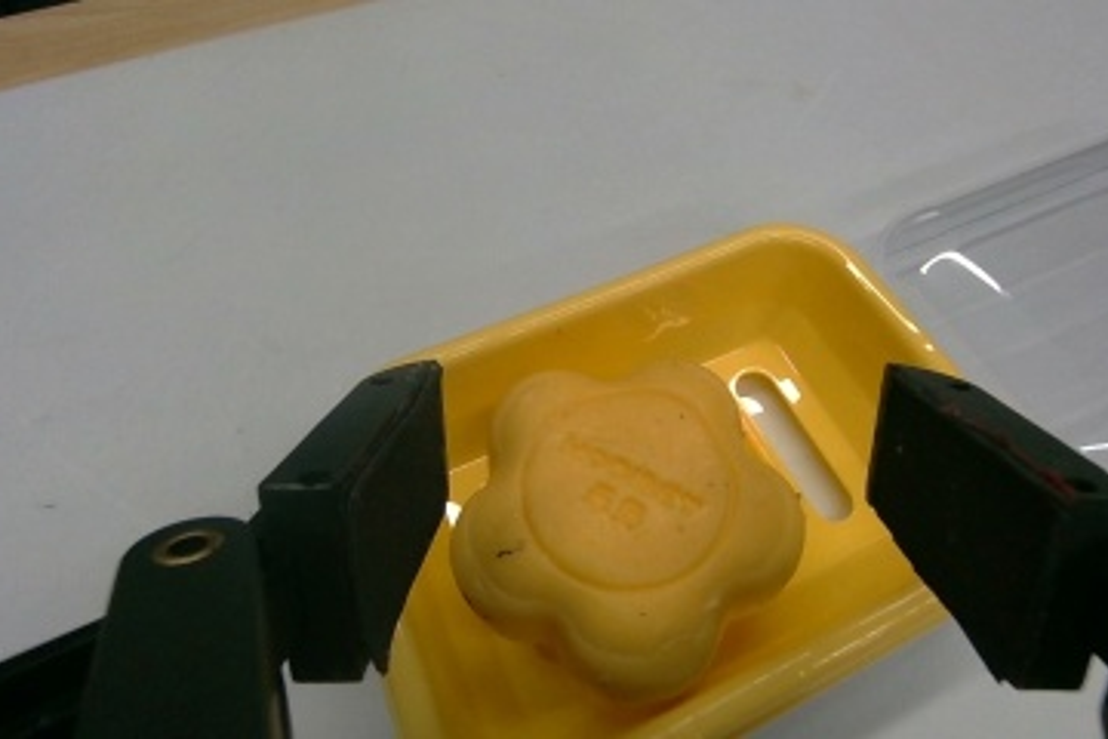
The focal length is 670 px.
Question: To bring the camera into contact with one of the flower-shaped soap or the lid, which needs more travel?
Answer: The lid

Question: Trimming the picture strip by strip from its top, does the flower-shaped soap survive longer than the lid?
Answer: Yes

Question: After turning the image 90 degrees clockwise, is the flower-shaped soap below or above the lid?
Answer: Above

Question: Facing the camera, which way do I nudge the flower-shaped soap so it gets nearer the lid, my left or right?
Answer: Left

